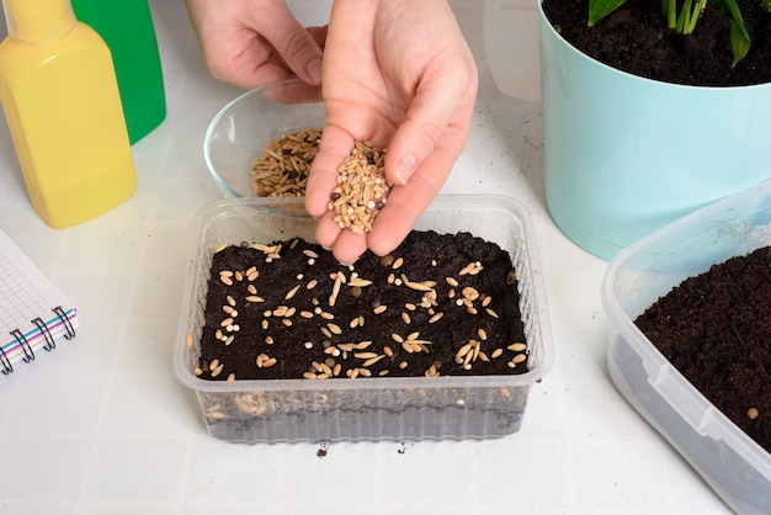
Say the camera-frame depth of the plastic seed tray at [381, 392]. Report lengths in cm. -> approximately 67.9 cm
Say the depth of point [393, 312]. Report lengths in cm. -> approximately 71.7 cm
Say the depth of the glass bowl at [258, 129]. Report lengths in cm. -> approximately 83.8 cm
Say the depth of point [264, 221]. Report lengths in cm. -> approximately 76.1 cm
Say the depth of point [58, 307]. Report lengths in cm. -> approximately 74.4 cm
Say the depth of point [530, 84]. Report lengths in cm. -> approximately 89.6 cm
